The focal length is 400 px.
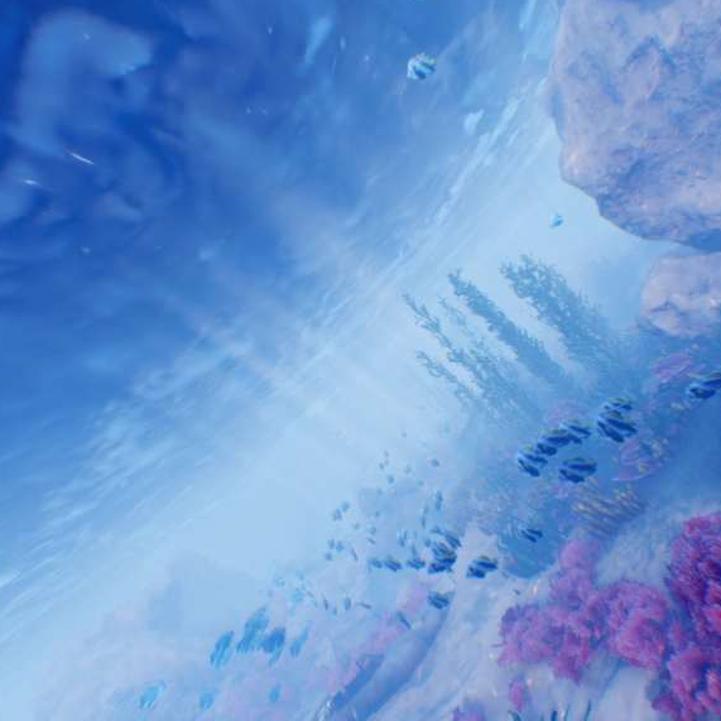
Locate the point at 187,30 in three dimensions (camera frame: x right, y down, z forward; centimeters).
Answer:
(-294, -563, 697)

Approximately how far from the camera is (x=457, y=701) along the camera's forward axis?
931cm

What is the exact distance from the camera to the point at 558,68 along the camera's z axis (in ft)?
39.8

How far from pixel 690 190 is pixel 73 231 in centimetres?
1448

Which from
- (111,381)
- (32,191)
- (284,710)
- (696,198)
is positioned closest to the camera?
(32,191)

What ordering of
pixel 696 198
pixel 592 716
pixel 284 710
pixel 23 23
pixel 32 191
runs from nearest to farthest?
pixel 23 23 → pixel 592 716 → pixel 32 191 → pixel 696 198 → pixel 284 710

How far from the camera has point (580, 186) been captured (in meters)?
11.7

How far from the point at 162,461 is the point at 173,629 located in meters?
12.1

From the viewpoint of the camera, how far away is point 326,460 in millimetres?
72141

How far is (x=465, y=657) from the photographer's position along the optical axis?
33.8ft

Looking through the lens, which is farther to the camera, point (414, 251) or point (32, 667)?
point (32, 667)

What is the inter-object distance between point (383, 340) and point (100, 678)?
38650mm

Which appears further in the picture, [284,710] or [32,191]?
[284,710]

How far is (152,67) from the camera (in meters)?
7.02

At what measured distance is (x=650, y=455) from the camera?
8.44 metres

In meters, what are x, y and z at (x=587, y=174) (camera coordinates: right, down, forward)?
(6.61, -5.40, 11.43)

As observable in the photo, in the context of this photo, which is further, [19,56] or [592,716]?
[592,716]

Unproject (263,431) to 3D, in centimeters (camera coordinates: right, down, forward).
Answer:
(-912, 666, 3868)

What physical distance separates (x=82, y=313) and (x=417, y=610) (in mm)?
14271

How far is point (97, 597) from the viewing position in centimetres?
4129

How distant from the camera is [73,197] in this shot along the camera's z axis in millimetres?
7821

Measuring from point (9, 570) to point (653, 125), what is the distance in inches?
1187

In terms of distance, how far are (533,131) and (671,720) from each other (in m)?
32.1
